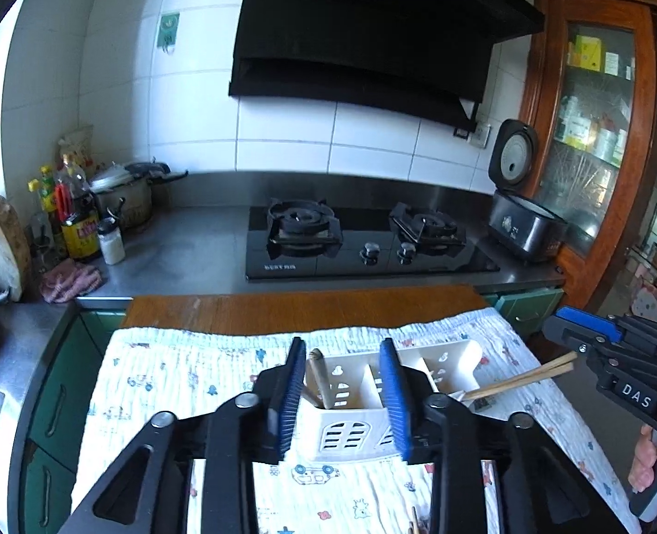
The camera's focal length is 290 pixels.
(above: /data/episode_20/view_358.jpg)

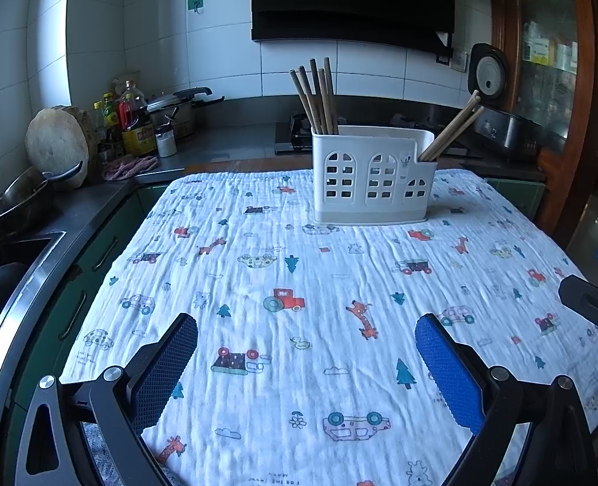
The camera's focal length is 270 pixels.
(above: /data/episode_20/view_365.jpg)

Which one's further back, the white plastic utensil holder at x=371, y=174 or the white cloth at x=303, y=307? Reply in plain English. The white plastic utensil holder is more distant.
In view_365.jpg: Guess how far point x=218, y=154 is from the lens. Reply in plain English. It's about 774 mm away.
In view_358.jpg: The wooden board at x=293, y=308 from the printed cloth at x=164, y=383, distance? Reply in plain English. I get 269 mm.
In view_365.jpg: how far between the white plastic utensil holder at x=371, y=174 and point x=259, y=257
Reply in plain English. Straight line: 193 mm.
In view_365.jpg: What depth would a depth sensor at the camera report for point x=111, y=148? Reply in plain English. Point x=111, y=148 sits about 714 mm away.
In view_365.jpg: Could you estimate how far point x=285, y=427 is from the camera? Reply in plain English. Point x=285, y=427 sits about 184 mm away.
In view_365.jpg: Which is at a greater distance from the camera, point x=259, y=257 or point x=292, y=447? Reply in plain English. Point x=259, y=257 is the more distant one.
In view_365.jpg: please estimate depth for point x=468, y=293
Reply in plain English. 286 mm or so.
